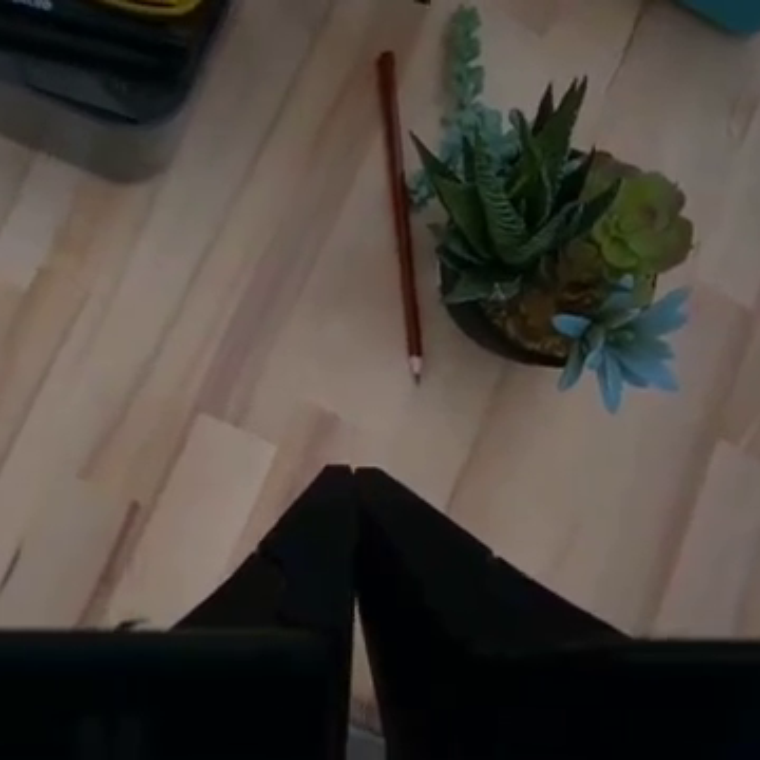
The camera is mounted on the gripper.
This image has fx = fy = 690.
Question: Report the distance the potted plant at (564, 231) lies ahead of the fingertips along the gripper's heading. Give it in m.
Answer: Close to 0.168 meters.

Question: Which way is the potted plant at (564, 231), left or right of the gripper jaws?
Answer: The potted plant at (564, 231)? right.

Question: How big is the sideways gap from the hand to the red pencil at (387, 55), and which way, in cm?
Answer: Something like 3.5 centimeters to the right.

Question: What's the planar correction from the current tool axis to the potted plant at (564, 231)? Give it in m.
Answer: It's 0.090 meters to the right and 0.022 meters up in the gripper's frame.

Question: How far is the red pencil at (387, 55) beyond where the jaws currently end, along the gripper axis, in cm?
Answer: About 29.8 centimeters along the axis.

